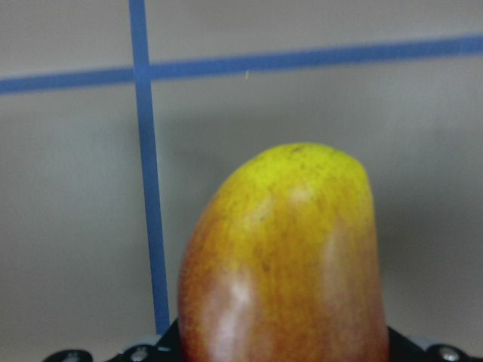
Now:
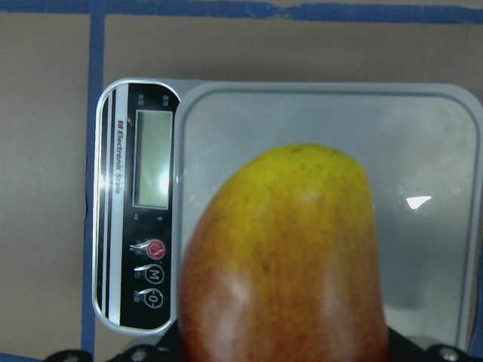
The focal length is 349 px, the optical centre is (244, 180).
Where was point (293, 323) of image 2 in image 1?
moved
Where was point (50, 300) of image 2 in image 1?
[96, 35]
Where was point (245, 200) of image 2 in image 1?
moved
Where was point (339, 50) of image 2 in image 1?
out of view
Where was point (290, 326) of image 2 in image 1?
moved
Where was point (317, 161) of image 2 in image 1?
moved
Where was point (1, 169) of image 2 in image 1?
out of view
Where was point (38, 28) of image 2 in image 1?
out of view
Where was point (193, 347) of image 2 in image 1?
on the gripper
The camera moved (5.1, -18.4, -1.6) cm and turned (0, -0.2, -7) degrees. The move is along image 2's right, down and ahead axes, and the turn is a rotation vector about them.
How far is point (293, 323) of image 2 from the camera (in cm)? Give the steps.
Same point in image 1: it moved, so can't triangulate
Depth by eye ~ 10.5 cm
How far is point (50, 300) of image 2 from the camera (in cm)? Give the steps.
Same point in image 1: (96, 35)
Lens distortion: small
With the camera's turn undone = (96, 35) rotated by (0, 0.2, 7) degrees = (116, 18)
Parallax in y = 18 - 300 = -282 px
Pixels from centre = 18 - 180 = -162 px
Depth = (focal length * move down - pixels from centre * move ahead) / parallax = (349 * (-18.4) - (-162) * (-1.6)) / (-282) = (-6421.6 - 259.2) / (-282) = -6680.8 / (-282) = 23.7 cm
